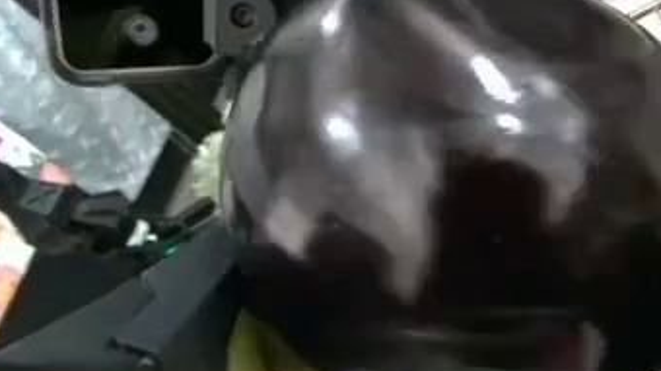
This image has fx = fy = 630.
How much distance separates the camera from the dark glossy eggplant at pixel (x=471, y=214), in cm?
6.2 cm.
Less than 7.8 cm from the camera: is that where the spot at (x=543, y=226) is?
Yes.
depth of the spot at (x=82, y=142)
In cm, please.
329.6 cm from the camera.
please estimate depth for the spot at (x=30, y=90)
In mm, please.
I'd say 3163 mm.
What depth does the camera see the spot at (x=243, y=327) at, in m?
That's 0.085 m.
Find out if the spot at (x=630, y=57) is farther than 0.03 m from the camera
Yes.
